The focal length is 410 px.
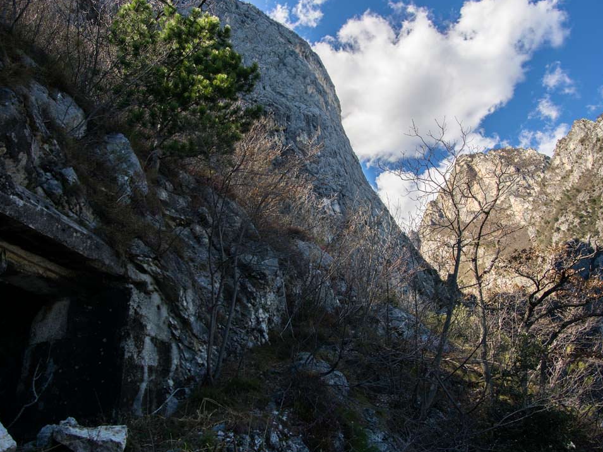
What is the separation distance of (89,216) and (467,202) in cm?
527

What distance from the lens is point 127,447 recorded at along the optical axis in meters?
3.33

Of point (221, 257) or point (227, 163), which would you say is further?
point (227, 163)

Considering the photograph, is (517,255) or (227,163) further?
(517,255)

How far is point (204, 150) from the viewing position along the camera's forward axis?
6.92 metres

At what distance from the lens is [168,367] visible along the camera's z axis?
15.0 feet

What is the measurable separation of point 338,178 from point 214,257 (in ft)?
54.5

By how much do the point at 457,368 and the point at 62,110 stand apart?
620 centimetres

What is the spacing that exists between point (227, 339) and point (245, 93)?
475 centimetres

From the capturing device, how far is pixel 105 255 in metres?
4.22

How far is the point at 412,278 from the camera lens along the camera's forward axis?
32.2 ft

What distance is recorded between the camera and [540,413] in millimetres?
5370

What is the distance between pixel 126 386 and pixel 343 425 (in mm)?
2576

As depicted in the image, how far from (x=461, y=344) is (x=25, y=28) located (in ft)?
32.1

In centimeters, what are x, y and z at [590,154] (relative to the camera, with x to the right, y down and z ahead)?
(2930, -719, 4247)

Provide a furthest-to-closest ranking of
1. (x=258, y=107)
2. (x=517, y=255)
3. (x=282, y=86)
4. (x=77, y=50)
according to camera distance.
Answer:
(x=282, y=86)
(x=517, y=255)
(x=258, y=107)
(x=77, y=50)

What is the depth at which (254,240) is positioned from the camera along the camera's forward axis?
7.47 metres

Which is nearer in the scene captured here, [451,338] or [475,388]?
[475,388]

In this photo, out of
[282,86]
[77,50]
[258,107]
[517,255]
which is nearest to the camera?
[77,50]

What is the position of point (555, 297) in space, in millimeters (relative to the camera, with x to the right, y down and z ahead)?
(6091, 1723, 9911)

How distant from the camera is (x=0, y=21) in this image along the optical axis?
5523 mm

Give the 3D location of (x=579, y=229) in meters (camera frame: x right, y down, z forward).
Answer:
(23.11, 0.31, 34.62)

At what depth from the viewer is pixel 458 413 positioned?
208 inches
